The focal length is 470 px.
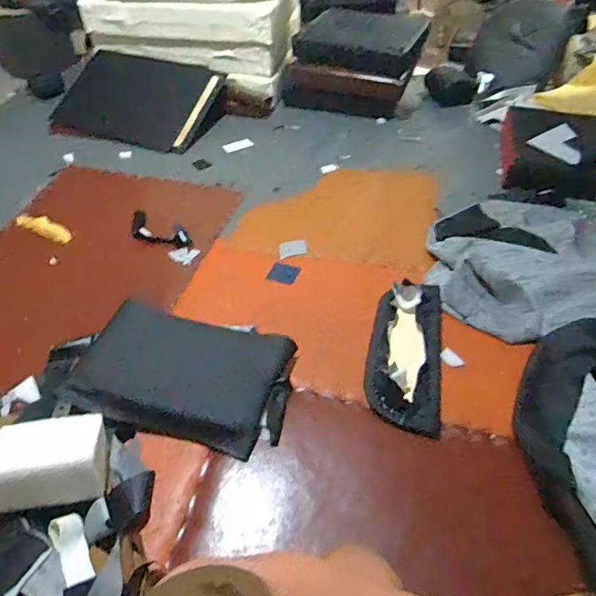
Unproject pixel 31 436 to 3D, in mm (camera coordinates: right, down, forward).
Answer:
(-488, 253, 868)

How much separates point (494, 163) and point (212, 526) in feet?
5.23

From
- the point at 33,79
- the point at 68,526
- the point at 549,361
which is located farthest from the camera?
the point at 33,79

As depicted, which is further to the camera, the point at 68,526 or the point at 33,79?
the point at 33,79

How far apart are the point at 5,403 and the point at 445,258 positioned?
3.672 ft

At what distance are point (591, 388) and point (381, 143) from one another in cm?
121.8

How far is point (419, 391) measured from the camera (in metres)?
1.03

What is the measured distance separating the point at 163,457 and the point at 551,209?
139.9 centimetres

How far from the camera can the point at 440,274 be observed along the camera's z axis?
1.27m

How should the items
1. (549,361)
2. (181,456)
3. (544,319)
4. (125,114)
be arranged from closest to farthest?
(181,456) → (549,361) → (544,319) → (125,114)

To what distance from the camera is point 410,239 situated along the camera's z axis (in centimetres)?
171.4

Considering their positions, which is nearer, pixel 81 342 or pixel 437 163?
pixel 81 342

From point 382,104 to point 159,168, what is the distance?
91.9cm

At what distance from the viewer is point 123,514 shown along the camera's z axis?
827 millimetres

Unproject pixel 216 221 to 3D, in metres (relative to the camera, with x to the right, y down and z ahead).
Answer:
(-0.272, -0.256, 1.578)

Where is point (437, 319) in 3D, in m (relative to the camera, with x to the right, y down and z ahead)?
(0.350, 0.055, 1.190)

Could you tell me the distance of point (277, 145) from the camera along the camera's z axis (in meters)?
1.85

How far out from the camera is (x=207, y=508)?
0.91 m

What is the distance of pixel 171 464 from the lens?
946mm

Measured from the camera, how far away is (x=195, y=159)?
68.32 inches

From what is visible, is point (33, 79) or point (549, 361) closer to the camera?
point (549, 361)

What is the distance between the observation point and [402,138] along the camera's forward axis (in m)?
1.88

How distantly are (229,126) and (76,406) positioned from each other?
4.037 feet
